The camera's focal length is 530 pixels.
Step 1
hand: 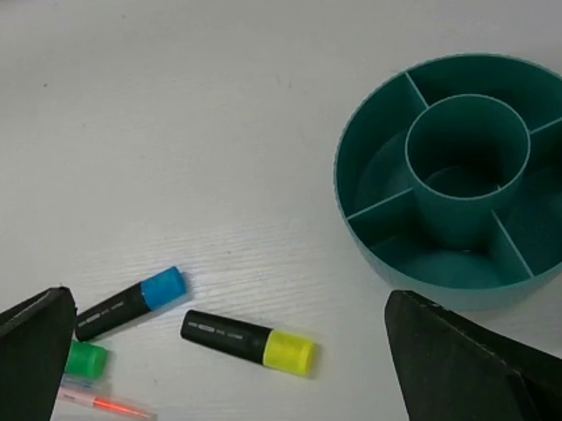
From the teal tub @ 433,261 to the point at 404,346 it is 232 millimetres.
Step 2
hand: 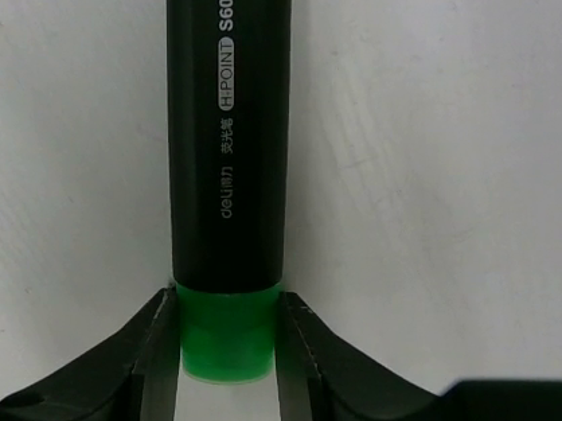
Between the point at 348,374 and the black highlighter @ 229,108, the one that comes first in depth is the point at 348,374.
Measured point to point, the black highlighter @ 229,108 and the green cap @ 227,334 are 57 millimetres apart.
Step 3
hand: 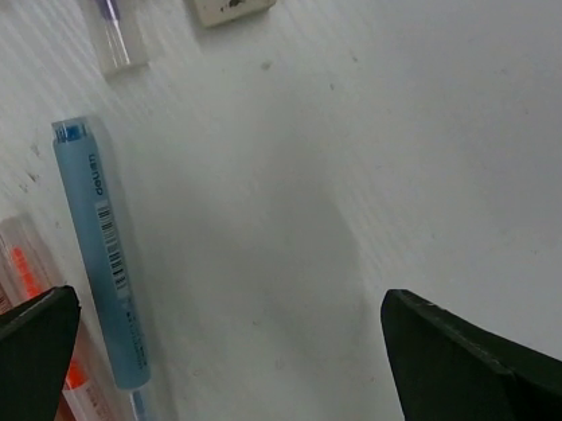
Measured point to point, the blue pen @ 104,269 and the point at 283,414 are 78 millimetres apart.
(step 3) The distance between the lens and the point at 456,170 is 167 millimetres.
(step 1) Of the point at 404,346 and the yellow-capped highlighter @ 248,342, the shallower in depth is the point at 404,346.
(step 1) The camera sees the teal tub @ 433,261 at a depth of 357 millimetres.
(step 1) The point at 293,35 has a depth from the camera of 491 millimetres.
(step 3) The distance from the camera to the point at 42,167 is 144 millimetres.
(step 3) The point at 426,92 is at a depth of 160 millimetres.
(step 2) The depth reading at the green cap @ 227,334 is 131 millimetres.
